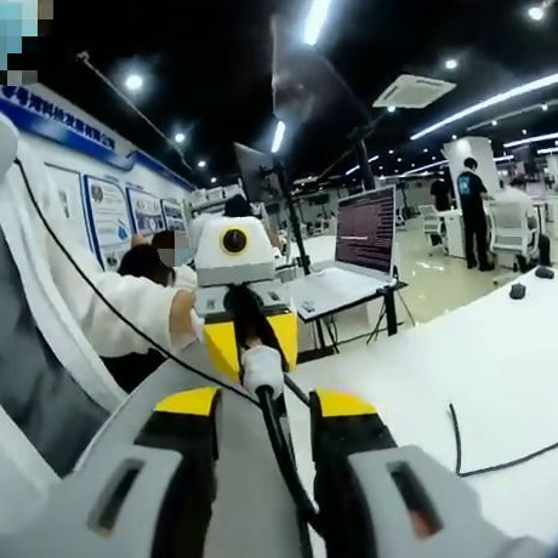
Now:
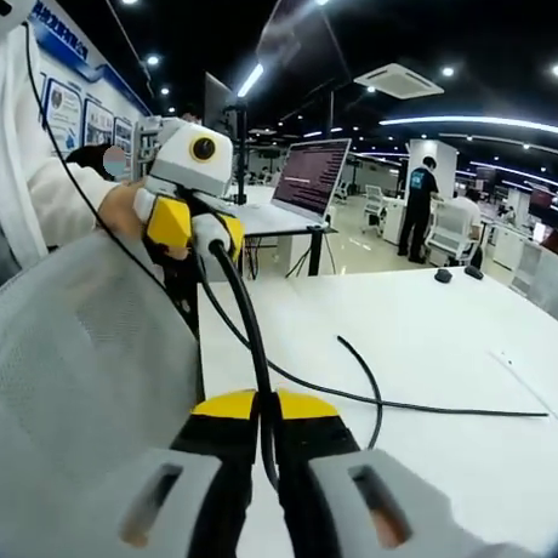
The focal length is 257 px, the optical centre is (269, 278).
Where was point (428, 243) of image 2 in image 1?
[493, 247]
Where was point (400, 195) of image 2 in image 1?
[453, 205]
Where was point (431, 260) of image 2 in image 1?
[500, 262]
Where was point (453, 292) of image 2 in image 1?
[529, 306]
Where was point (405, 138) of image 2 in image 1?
[439, 145]
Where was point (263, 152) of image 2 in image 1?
[313, 199]
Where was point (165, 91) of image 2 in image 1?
[202, 164]
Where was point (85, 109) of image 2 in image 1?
[129, 198]
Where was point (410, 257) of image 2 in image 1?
[480, 267]
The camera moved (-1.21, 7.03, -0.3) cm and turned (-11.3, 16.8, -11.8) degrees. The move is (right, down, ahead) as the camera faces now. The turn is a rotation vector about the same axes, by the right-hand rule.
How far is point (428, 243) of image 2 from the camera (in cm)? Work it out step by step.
In image 1: (493, 247)
Lens distortion: too large to triangulate
Estimated depth ≈ 244.5 cm
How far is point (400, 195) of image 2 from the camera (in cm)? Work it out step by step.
In image 1: (453, 205)
Lens distortion: too large to triangulate
Estimated depth ≈ 502.9 cm
